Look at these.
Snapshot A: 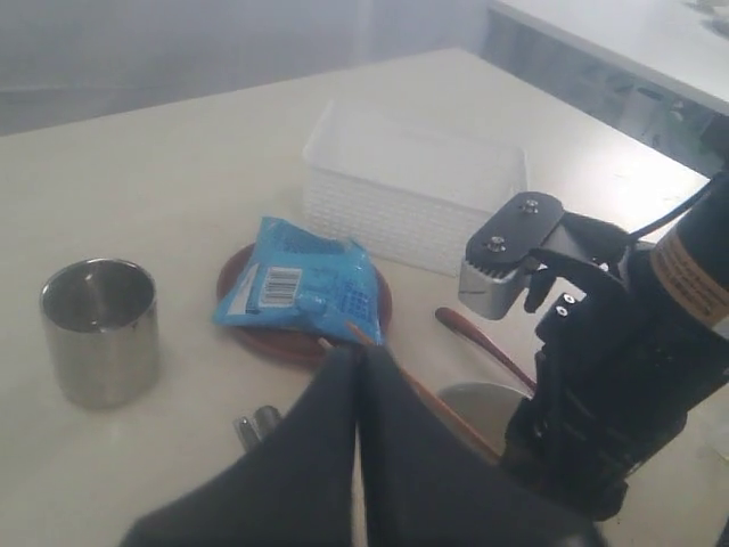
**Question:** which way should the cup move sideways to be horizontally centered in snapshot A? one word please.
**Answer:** right

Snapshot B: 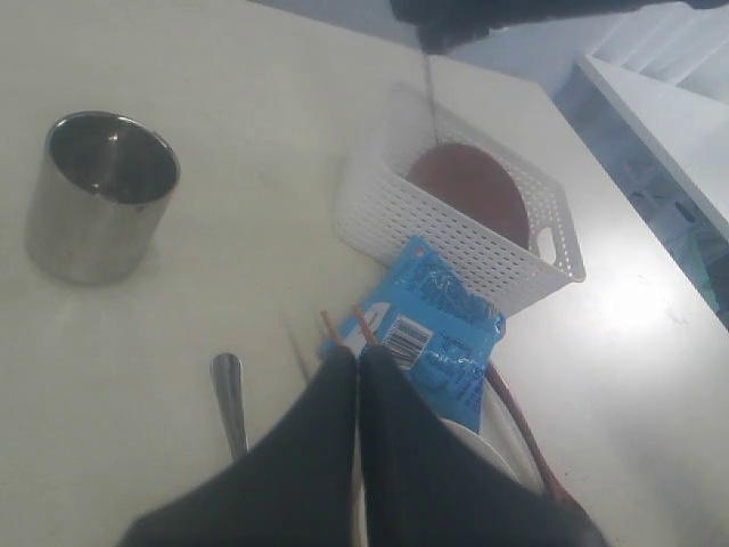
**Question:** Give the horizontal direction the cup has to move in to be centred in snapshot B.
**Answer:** right

